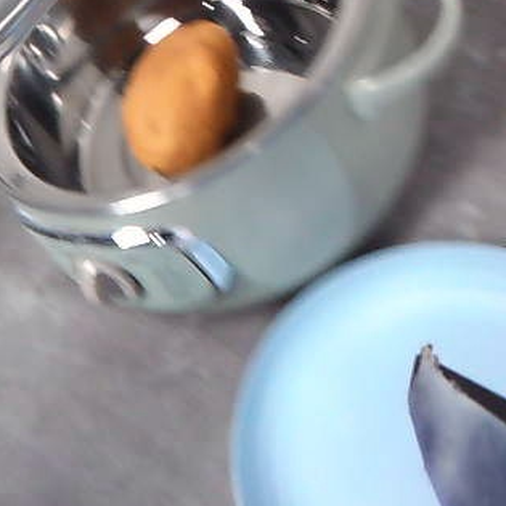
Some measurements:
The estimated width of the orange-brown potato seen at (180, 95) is 6.6 centimetres.
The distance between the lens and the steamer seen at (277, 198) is 33.5 centimetres.
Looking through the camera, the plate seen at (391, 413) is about 36.0 centimetres away.
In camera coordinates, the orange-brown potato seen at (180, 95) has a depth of 39.5 centimetres.
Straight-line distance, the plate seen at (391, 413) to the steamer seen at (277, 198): 12.4 centimetres.
